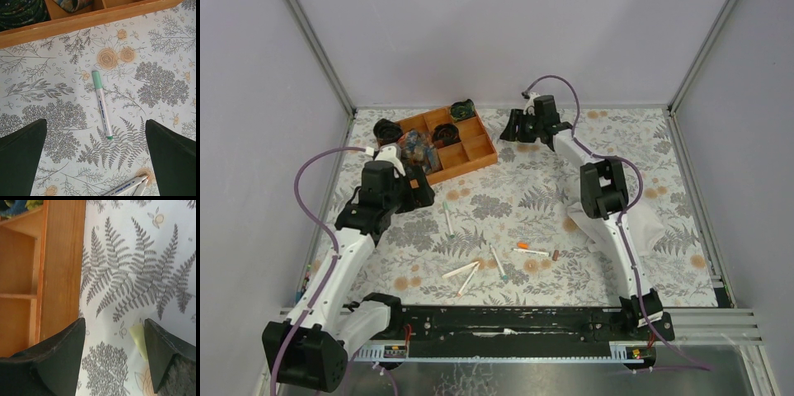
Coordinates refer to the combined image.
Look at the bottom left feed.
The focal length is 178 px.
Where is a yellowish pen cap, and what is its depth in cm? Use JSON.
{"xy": [138, 338], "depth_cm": 15.8}
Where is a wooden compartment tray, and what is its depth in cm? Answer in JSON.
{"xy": [59, 269], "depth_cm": 17.0}
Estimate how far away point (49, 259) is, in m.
0.161
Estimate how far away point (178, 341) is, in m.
0.092
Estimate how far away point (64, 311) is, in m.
0.179
